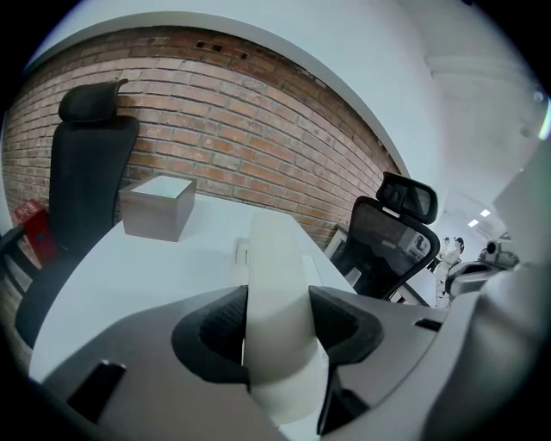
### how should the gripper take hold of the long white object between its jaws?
close gently on both long sides

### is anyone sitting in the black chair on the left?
no, it's empty

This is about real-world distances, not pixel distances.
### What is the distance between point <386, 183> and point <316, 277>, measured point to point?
approximately 66.7 cm

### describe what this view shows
A fisheye wrist view of a gripper with black jaws around a long white object over a white table, with a silver-grey box, two black office chairs and a brick wall behind.

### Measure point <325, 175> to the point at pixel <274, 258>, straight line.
approximately 72.4 cm

